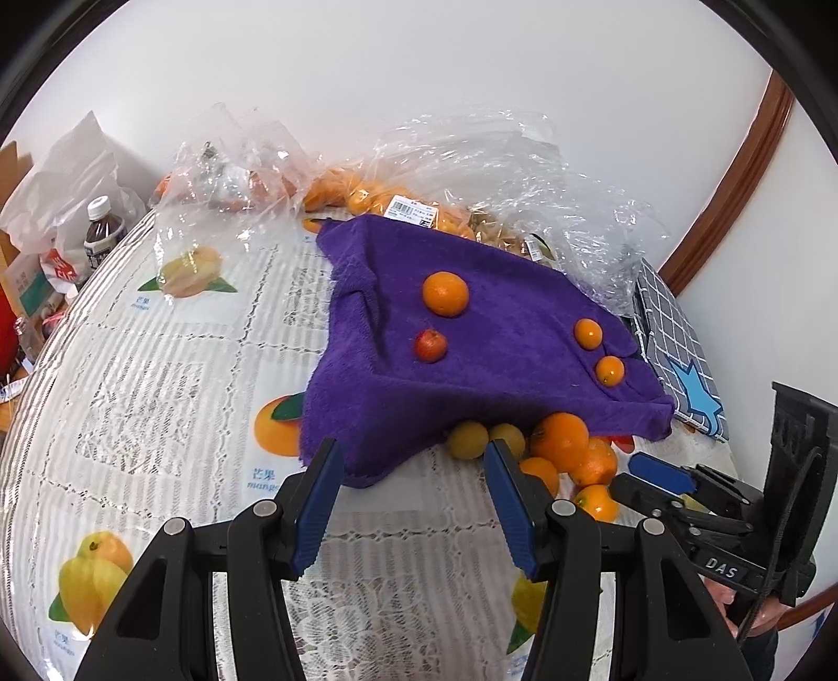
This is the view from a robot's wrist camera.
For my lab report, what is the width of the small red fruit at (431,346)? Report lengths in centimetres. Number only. 2.3
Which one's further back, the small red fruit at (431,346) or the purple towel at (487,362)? purple towel
